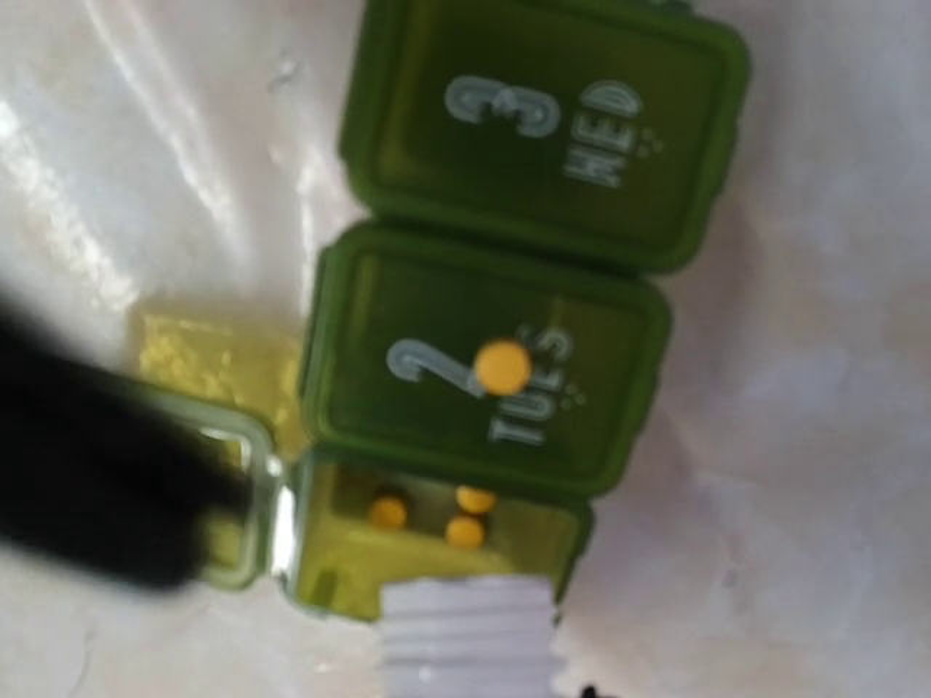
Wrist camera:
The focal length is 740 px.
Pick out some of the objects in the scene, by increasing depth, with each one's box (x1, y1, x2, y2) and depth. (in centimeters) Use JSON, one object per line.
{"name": "orange pill", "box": [474, 340, 532, 397], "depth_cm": 8.5}
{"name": "green pill organizer", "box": [144, 0, 748, 619], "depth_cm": 8.5}
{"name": "orange pill", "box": [457, 486, 498, 515], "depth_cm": 9.3}
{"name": "orange pill", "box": [368, 496, 409, 531], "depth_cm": 9.4}
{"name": "orange pill", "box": [447, 515, 486, 550], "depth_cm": 9.5}

